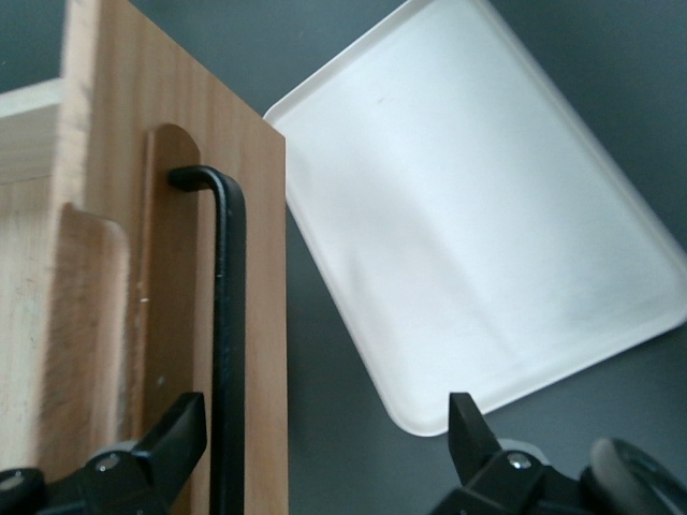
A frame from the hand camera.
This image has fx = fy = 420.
Query: So how far is point (13, 346) from point (128, 310), in m? Return JSON.
Result: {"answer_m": 0.160}
Query: So how far is point (559, 192) from point (385, 230), in m? Return JSON.
Result: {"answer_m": 0.162}
Query: So how far is point (179, 245) from point (535, 124), in m? Return JSON.
Result: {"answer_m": 0.343}
Query: Please report the distance between the lens and point (535, 124). Report lengths in m. Return JSON.
Result: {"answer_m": 0.380}
Query: Please tell me the depth of point (179, 245) as seen from the camera. Report lengths in m. Return JSON.
Result: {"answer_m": 0.168}
Query: What distance is point (559, 192) from the camera at, in m? Return JSON.
Result: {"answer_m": 0.366}
Query: distance from camera to point (13, 346), in m? Return JSON.
Result: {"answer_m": 0.243}
Query: Where along the depth axis is point (574, 178), counting from the camera, in m? Return JSON.
Result: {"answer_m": 0.363}
